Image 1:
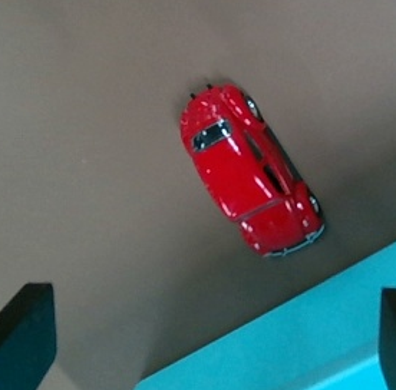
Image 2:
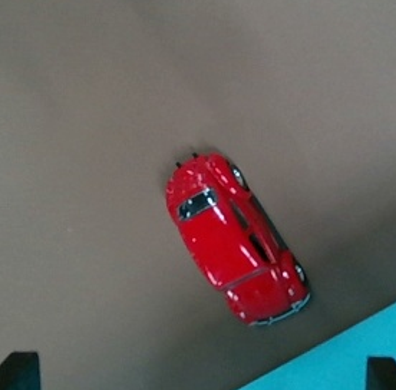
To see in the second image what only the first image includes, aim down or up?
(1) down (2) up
1
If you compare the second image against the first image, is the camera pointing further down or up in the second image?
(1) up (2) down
1
